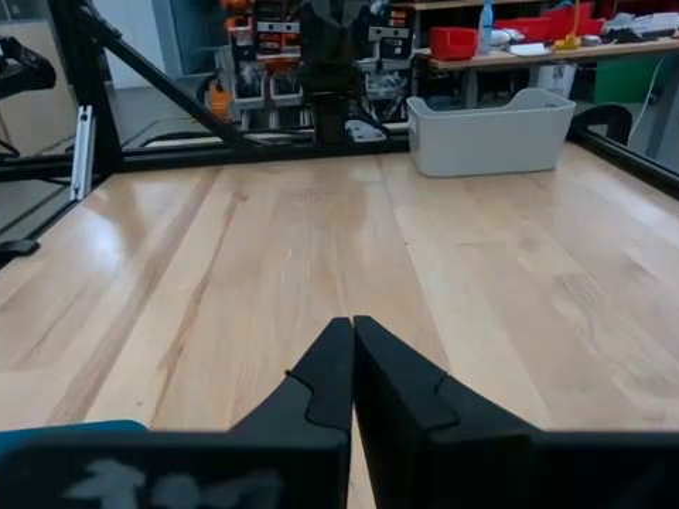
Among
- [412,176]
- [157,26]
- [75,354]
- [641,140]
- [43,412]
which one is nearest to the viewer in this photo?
[43,412]

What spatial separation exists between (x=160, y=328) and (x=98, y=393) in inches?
2.81

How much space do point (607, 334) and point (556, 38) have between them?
249.4 centimetres

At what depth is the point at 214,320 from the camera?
35.9cm

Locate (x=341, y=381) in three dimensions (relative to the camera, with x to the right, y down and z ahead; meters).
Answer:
(0.000, 0.020, 0.071)

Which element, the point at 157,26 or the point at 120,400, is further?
the point at 157,26

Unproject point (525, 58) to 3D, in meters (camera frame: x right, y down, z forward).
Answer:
(0.872, -0.924, 2.218)

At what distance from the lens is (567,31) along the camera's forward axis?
7.686ft

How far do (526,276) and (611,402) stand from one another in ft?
0.457

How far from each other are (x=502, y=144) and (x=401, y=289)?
0.995 ft

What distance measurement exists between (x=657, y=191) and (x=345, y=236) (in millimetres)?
362

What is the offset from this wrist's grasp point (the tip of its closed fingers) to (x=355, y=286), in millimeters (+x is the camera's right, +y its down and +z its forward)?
(11, 8, 284)

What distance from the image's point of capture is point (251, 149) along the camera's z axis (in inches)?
27.96

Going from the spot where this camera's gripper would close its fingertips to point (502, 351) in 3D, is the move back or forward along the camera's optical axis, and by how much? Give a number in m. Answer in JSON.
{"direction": "forward", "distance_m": 0.207}

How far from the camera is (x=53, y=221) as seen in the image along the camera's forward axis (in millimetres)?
560

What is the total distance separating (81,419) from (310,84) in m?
0.549

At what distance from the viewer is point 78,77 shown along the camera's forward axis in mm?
638

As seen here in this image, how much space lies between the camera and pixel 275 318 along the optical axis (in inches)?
14.05

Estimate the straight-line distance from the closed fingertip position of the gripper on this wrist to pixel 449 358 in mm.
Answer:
221

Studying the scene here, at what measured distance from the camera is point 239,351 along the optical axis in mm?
324

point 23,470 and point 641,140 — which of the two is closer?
point 23,470

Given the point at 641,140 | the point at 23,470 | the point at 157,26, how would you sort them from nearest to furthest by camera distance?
the point at 23,470, the point at 641,140, the point at 157,26

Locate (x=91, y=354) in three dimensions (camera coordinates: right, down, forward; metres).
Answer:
(-0.185, 0.074, 0.325)

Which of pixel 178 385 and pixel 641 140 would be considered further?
pixel 641 140

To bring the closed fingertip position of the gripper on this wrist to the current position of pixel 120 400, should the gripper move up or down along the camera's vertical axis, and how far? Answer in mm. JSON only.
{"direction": "down", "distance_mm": 76}

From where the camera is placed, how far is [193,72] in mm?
5064

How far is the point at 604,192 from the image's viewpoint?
0.547 meters
